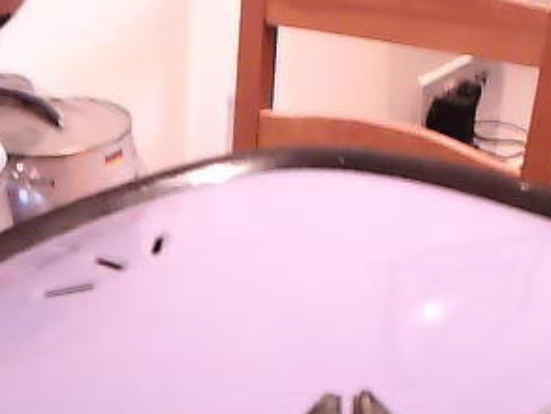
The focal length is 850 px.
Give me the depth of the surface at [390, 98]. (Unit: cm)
124.9 centimetres

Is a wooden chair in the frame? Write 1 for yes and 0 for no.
1

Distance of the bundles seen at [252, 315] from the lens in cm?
not in frame

